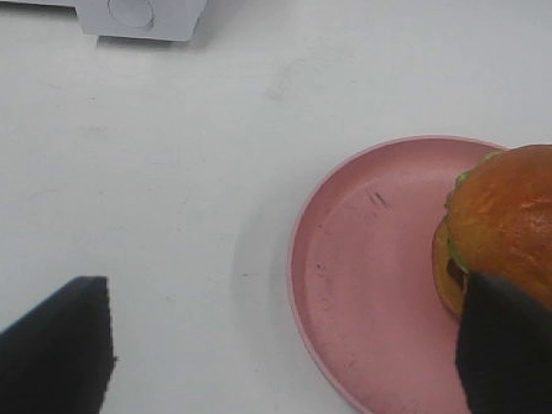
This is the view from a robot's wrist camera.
[INFO] pixel column 121, row 178 vs pixel column 318, row 397 depth delta: 9.2 centimeters
[INFO] pixel column 220, row 110 depth (from camera): 49.6 centimeters
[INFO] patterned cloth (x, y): no patterned cloth in this image
